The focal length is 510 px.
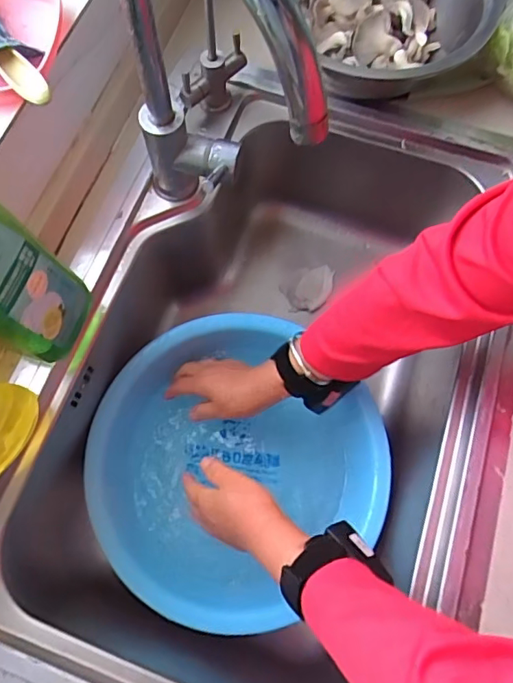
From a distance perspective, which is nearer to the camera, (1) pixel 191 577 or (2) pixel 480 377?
(2) pixel 480 377

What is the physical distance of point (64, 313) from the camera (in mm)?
479

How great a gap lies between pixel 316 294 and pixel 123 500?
37.5cm

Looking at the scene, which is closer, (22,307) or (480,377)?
(22,307)

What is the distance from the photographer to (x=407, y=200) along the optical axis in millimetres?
701

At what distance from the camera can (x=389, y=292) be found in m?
0.435

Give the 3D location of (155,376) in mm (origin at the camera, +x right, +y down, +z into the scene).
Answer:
(-127, 42, 645)

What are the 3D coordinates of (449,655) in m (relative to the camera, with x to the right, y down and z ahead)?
(0.116, 0.189, 0.329)

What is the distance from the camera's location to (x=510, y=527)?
0.502 m

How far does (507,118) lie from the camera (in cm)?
59.2

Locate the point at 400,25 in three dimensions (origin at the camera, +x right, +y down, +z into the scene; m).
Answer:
(0.169, -0.372, 0.573)

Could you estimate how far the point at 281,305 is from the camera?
0.744 m

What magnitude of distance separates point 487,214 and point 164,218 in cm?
34.8

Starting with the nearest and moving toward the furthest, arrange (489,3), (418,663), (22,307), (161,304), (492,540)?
(418,663), (22,307), (492,540), (489,3), (161,304)

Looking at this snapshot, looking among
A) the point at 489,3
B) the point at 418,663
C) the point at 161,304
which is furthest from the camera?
the point at 161,304

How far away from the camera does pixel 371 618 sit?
36.6 cm

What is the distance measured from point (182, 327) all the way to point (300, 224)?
0.251m

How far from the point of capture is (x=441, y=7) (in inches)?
23.57

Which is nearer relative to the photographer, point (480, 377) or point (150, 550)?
point (480, 377)

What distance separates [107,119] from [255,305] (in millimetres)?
315

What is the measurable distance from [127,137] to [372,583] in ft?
1.730

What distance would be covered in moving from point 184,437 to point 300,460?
15.1 cm

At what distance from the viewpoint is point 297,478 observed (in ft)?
2.184
